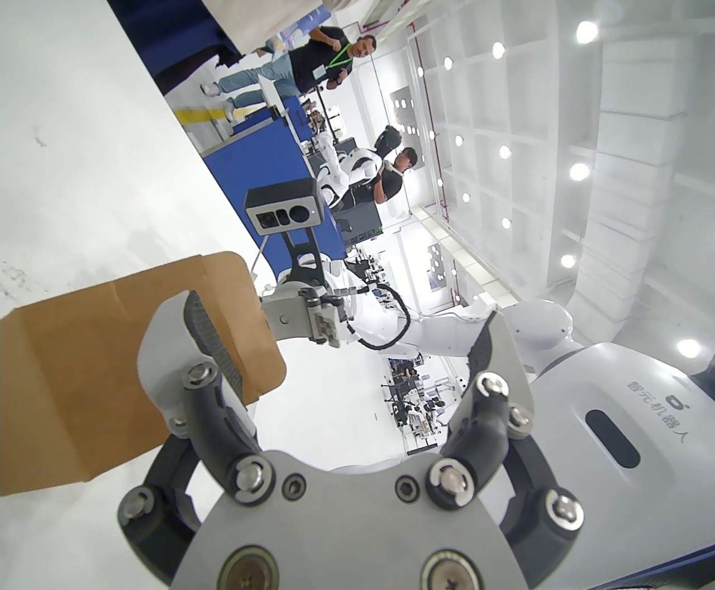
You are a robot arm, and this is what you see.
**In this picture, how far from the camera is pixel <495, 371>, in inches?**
Depth: 3.5 in.

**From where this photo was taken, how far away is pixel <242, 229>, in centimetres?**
About 54.1 cm from the camera.

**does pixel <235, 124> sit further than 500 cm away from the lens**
no

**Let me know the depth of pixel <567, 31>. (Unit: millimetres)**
Estimated at 2607 mm.

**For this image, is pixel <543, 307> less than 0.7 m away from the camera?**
yes

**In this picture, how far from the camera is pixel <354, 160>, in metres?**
Looks like 2.224 m.

